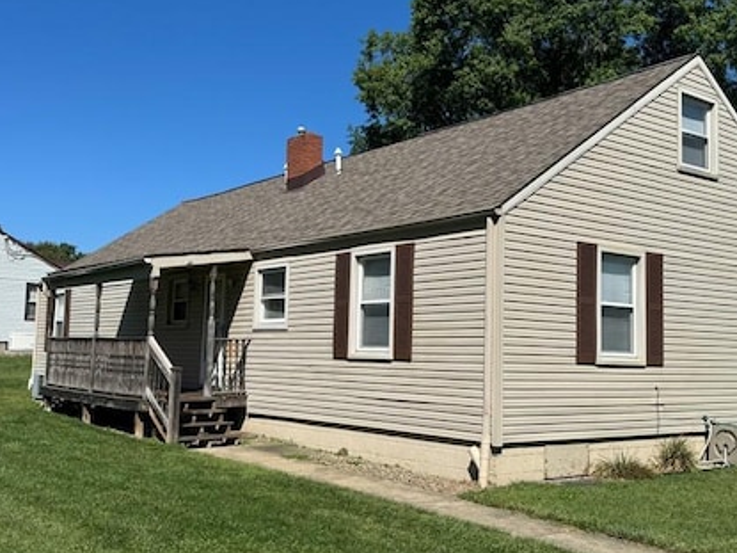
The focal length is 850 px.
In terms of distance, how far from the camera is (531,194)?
34.7ft

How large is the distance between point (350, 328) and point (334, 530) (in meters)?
5.17

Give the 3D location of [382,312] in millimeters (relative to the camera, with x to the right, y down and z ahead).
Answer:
(204, 503, 11986)

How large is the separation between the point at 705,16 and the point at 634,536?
25.3m

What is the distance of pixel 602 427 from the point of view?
36.8 ft

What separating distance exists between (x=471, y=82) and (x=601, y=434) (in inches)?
780

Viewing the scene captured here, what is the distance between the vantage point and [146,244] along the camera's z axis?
2038 centimetres

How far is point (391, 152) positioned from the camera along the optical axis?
1699cm

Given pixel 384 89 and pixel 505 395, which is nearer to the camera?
pixel 505 395

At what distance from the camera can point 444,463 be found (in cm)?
1059

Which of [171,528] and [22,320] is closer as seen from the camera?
[171,528]

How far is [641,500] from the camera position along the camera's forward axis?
9188 mm

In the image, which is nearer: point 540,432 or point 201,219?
point 540,432

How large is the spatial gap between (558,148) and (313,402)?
17.1 ft

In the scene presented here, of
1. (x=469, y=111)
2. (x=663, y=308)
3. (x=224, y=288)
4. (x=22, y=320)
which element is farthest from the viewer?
(x=22, y=320)

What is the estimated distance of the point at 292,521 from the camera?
756 centimetres

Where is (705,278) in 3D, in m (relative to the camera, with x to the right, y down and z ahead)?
(5.23, 0.03, 12.95)

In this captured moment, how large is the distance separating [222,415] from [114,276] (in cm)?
606

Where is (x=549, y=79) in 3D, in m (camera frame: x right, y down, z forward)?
(6.49, -7.06, 30.06)

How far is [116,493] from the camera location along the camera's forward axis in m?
8.53

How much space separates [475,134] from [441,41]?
16976mm

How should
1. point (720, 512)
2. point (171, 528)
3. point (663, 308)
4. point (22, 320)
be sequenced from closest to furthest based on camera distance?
point (171, 528)
point (720, 512)
point (663, 308)
point (22, 320)

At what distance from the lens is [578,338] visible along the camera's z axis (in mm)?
10943
